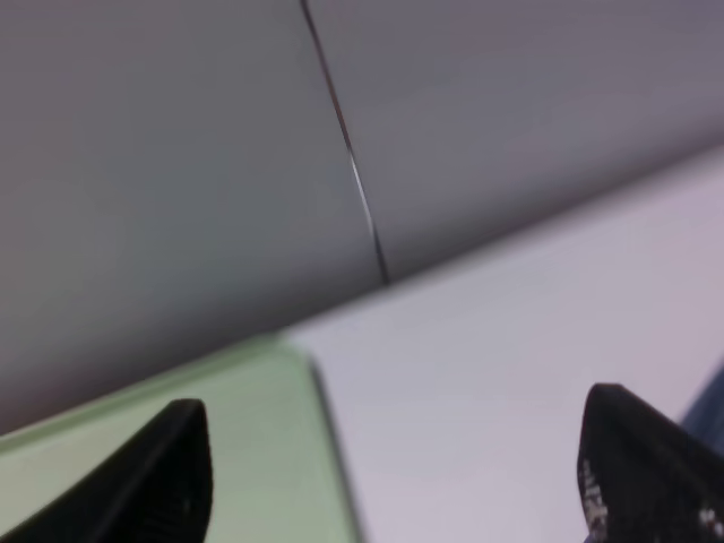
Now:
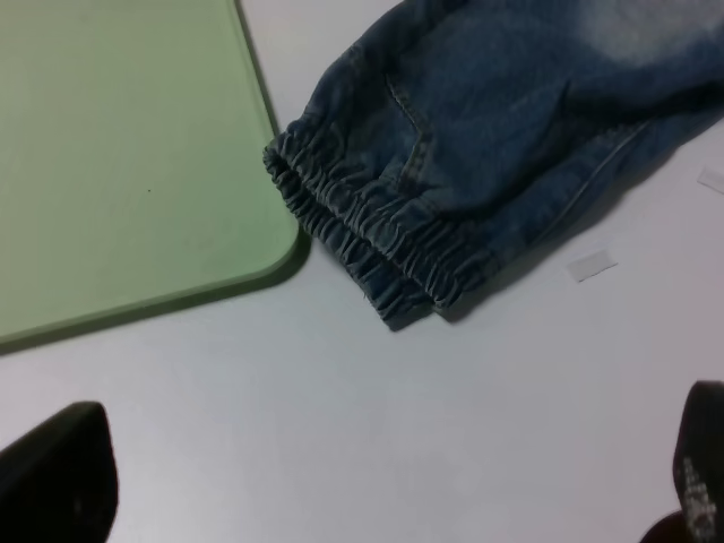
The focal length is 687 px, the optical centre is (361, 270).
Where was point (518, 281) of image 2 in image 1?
out of view
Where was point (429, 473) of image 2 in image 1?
out of view
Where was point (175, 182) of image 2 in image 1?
out of view
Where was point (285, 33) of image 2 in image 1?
[409, 523]
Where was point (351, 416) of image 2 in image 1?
out of view
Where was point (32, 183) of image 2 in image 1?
out of view
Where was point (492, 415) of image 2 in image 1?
out of view
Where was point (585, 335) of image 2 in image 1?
out of view
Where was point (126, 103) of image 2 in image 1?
out of view
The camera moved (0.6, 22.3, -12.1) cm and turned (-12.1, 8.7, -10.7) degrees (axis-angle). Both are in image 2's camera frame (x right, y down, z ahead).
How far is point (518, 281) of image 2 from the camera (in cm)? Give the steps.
In image 1: out of view, so can't triangulate
Estimated depth ≈ 39.8 cm
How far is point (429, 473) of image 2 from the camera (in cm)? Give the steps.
In image 1: out of view, so can't triangulate
Estimated depth ≈ 34.2 cm
